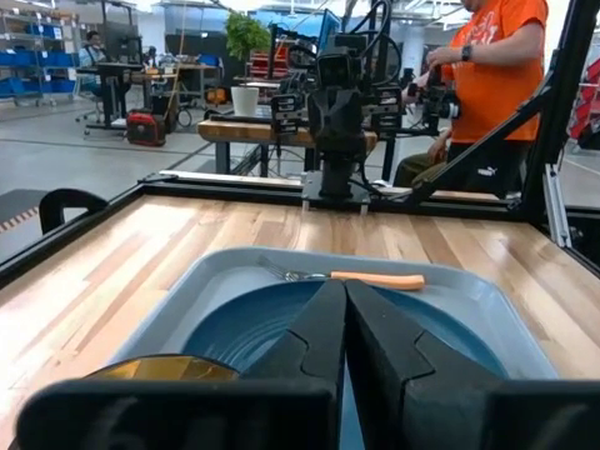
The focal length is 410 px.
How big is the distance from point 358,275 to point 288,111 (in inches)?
10.42

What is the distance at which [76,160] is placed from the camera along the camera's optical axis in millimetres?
4048

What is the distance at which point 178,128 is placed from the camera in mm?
5651

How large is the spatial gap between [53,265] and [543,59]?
1567 millimetres

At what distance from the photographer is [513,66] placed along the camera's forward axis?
1.392 m

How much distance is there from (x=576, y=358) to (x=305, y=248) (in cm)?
34.6

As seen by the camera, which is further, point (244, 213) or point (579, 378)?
point (244, 213)

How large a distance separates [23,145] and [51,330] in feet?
16.704

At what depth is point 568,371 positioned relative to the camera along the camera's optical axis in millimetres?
358

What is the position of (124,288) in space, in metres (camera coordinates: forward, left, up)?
(0.463, 0.199, -0.072)

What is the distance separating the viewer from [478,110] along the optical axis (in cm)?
150.0

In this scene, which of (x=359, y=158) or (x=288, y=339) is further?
(x=359, y=158)

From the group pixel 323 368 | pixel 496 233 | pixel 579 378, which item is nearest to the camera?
pixel 323 368

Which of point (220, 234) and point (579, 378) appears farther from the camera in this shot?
point (220, 234)

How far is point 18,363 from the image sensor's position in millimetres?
345

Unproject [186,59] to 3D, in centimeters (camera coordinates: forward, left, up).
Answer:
(522.8, 144.8, 212.6)

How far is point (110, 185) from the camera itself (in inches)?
133.52

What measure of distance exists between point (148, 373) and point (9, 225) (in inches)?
119.01

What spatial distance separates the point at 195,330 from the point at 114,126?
5661 mm

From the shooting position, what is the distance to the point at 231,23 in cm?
187.3

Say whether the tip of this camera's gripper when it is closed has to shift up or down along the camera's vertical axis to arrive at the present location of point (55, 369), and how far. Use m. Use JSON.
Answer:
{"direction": "down", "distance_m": 0.101}

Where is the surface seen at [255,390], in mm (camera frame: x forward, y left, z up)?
(35, 4, -14)

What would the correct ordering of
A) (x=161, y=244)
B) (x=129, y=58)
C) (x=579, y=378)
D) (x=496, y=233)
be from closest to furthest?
(x=579, y=378) → (x=161, y=244) → (x=496, y=233) → (x=129, y=58)

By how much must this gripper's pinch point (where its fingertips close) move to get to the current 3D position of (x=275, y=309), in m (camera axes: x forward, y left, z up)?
(0.305, 0.038, -0.066)

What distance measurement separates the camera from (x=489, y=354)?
0.316 meters

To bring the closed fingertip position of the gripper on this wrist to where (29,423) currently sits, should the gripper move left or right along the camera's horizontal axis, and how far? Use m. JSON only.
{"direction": "left", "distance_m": 0.037}

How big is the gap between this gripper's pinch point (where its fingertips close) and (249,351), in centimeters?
26.8
